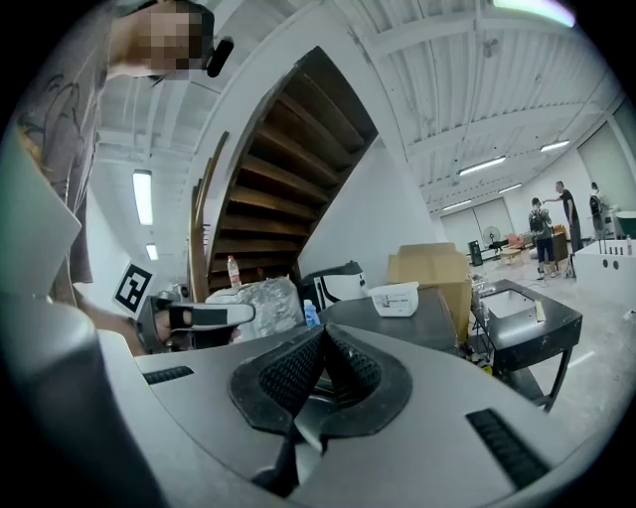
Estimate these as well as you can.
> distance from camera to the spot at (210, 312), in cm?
approx. 14.4 cm
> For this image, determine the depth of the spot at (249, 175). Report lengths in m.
approx. 1.055 m
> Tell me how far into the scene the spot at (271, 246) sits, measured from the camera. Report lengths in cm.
approx. 181.8 cm
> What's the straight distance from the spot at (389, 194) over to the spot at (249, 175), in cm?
approx. 145.9 cm
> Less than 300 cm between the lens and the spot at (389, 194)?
yes
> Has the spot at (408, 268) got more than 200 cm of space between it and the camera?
no
